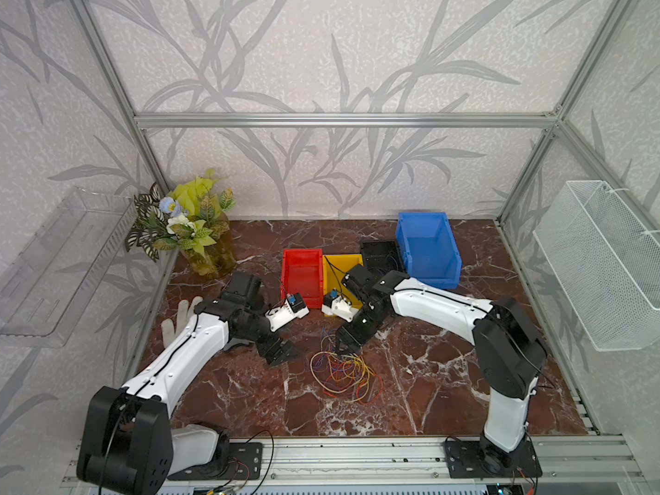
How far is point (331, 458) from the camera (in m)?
0.77
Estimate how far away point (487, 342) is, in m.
0.48
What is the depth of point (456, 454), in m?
0.75
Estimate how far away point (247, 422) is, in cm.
80.7
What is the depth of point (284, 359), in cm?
73.9
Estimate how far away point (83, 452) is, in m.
0.42
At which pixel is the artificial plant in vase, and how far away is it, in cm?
(189, 218), 91.4 cm
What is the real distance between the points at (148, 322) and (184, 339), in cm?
59.7
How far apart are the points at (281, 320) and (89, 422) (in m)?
0.38
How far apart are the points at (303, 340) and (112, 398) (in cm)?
55.9
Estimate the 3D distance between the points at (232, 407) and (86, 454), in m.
0.44
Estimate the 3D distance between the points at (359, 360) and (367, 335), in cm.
11.5
